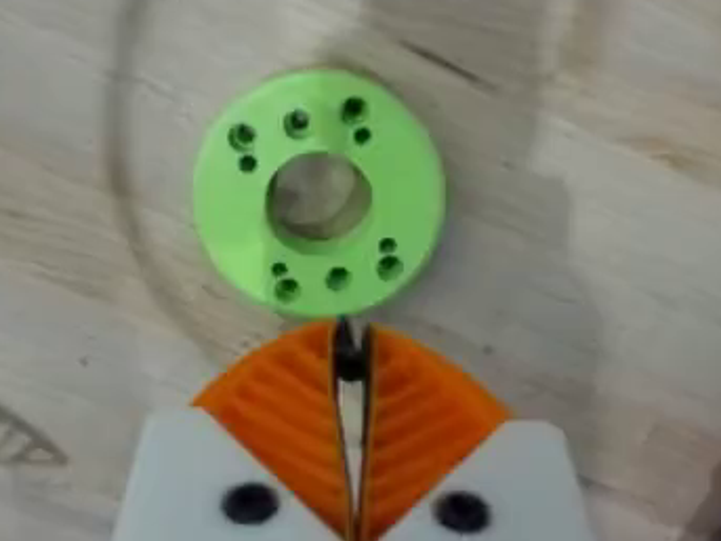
The point at 85,91 to the green disc at 318,186, how far, in centimeters? Return JSON. Answer: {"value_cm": 8.8}
the depth at the green disc at 318,186, in centimeters? Return JSON. Answer: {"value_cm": 28.3}
From where the camera sits, does the point at 85,91 lie nearer than the point at 83,382? Return JSON. Answer: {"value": true}
Give me the depth of the point at 137,270. In centimeters, please. Return JSON. Answer: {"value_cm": 29.7}
Work out how far the point at 286,323 is from the camera's viewpoint. In centimeters, please. Return JSON. Answer: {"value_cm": 30.6}
For the log: distance between the point at 286,323 and the point at 104,342, in centimeters? Return JSON. Answer: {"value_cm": 7.5}
